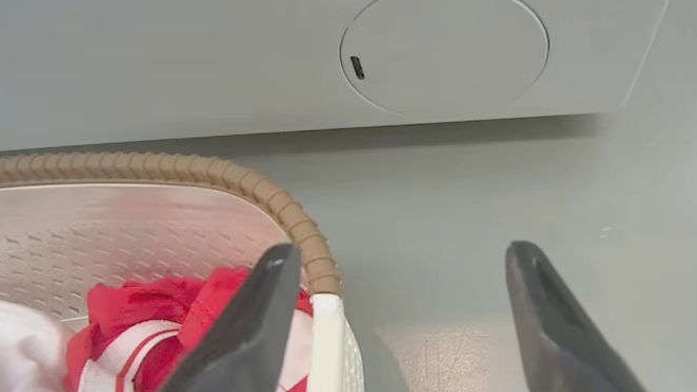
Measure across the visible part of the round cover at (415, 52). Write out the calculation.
True size ≈ 10.8 cm
Edge pixels: (343, 63), (547, 34)
Apparent size = √((547 - 343)² + (63 - 34)²) = 206 px
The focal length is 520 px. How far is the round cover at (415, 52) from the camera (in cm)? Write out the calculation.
Distance from the camera = focal length · true size / apparent size = 520 · 10.8 / 206 = 27.3 cm
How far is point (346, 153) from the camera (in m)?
0.387
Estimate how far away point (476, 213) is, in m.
0.357
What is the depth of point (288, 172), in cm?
38.9
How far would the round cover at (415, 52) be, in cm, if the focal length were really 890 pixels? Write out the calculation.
Distance from the camera = focal length · true size / apparent size = 890 · 10.8 / 206 = 46.7 cm
